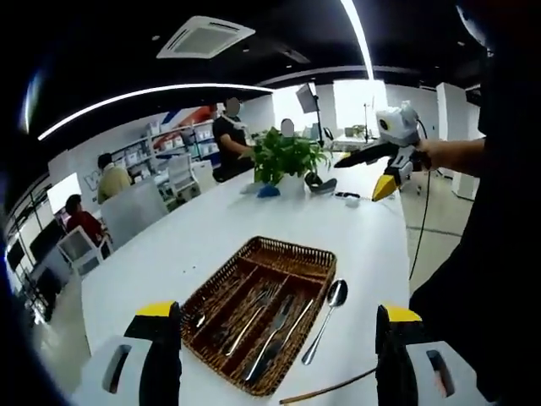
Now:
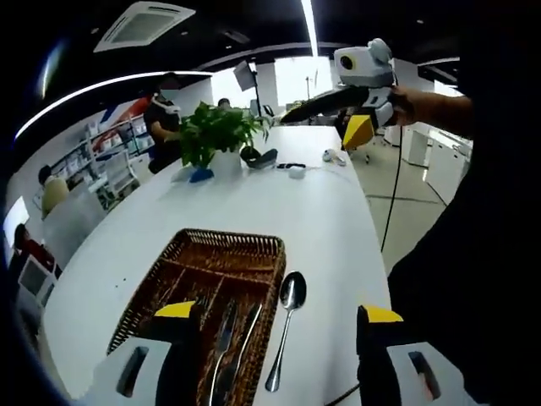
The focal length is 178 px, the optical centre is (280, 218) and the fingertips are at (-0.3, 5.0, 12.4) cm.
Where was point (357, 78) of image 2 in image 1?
[391, 137]
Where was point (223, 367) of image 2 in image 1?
[274, 341]
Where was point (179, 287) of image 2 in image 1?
[250, 279]
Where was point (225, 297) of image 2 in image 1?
[285, 290]
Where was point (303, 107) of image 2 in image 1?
[354, 155]
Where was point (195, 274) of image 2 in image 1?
[265, 271]
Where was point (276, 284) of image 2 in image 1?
[327, 286]
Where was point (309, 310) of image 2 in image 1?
[347, 309]
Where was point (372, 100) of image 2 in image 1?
[399, 159]
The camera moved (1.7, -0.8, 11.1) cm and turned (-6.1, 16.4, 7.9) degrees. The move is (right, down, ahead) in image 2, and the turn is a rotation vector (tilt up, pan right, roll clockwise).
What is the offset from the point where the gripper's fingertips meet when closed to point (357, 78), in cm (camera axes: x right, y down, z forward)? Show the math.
In image 1: (391, 137)
Lens distortion: too large to triangulate
Estimated depth ≈ 17.0 cm
Right of the camera ≈ 10.5 cm
Down from the camera ≈ -19.2 cm
Offset = (right, down, depth) - fingertips = (10.5, -19.2, 17.0) - (-0.3, 5.0, 12.4) = (10.8, -24.2, 4.6) cm
Between the fingers? no
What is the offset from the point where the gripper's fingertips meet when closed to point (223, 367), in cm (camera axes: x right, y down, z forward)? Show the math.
In image 1: (274, 341)
Lens distortion: too large to triangulate
Estimated depth ≈ 17.8 cm
Right of the camera ≈ -8.1 cm
Down from the camera ≈ 21.1 cm
Offset = (right, down, depth) - fingertips = (-8.1, 21.1, 17.8) - (-0.3, 5.0, 12.4) = (-7.8, 16.1, 5.4) cm
Between the fingers? no
